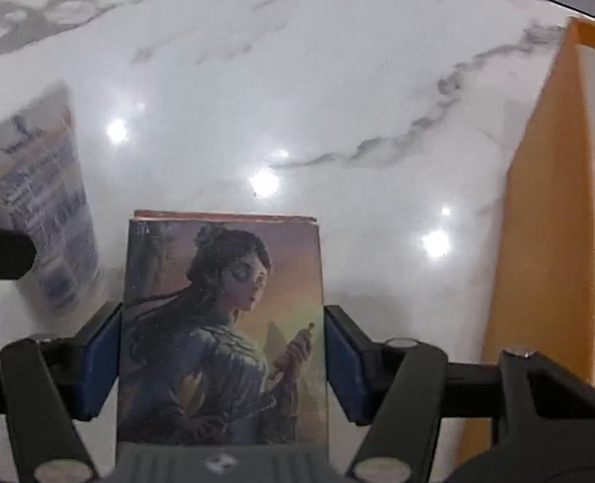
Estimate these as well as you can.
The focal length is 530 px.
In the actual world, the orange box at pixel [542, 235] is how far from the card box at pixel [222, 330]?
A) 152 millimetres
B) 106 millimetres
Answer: A
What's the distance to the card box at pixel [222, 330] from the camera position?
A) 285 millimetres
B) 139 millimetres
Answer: B
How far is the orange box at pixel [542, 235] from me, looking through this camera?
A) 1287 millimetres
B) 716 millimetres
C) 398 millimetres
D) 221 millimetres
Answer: D
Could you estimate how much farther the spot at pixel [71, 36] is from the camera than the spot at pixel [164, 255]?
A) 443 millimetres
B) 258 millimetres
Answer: B
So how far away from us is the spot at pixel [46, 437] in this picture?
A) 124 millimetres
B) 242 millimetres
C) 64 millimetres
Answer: C
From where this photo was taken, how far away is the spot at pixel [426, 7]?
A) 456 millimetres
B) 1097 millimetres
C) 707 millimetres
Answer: A
